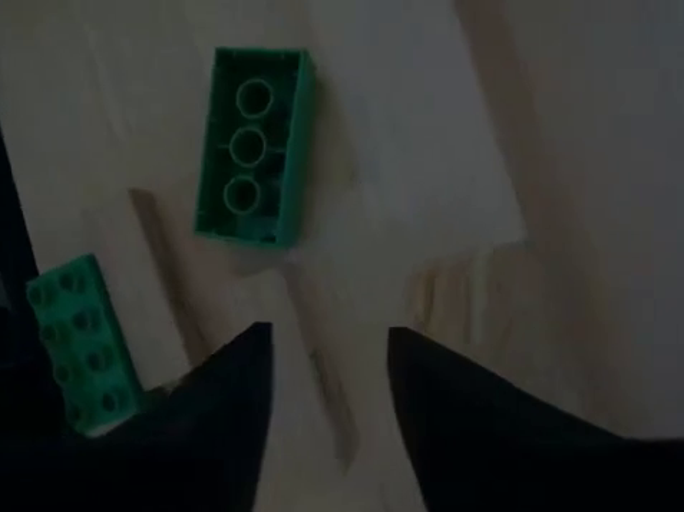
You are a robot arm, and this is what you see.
* **jaws-to-tan wooden block seen at 416,158 translation:** 33 millimeters to the right, then 32 millimeters up, then 68 millimeters forward
* **wrist image vertical delta from the gripper axis to the upside-down green brick seen at 251,144:** 37 millimeters up
* **required lateral move for the upside-down green brick seen at 251,144:** Left
